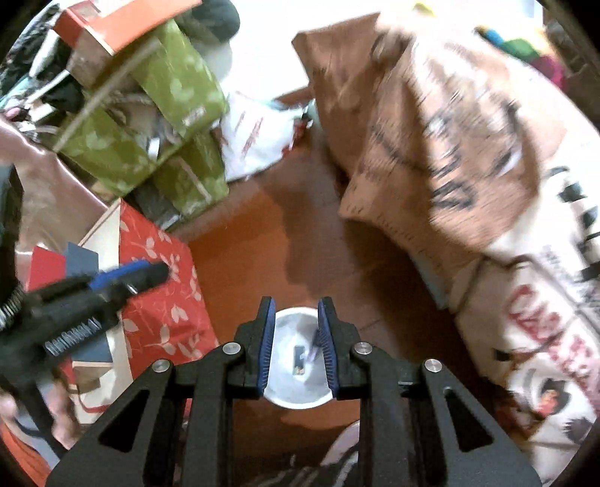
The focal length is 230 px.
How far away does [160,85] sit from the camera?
0.337m

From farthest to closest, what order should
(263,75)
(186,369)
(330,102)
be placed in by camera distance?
1. (263,75)
2. (330,102)
3. (186,369)

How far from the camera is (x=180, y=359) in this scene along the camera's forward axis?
1.340ft

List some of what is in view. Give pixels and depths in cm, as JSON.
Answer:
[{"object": "white plastic bag", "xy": [259, 135], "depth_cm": 70.8}]

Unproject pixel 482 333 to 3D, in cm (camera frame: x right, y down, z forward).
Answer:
(20.2, 9.2, 17.2)

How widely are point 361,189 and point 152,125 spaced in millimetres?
504

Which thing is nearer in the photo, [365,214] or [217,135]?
[365,214]

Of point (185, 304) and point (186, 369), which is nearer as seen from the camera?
point (186, 369)

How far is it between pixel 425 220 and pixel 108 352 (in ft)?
1.802

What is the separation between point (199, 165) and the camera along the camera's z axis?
2.158 ft

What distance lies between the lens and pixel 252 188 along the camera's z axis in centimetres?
79.4

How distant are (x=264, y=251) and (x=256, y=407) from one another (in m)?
0.449

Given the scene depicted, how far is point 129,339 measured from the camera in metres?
0.307

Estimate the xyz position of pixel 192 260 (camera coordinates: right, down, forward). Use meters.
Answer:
(-0.337, 0.042, 0.724)

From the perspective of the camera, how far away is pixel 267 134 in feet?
2.342

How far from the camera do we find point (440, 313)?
477mm

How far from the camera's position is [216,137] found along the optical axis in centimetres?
73.7

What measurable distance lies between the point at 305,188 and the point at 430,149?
22.51 inches
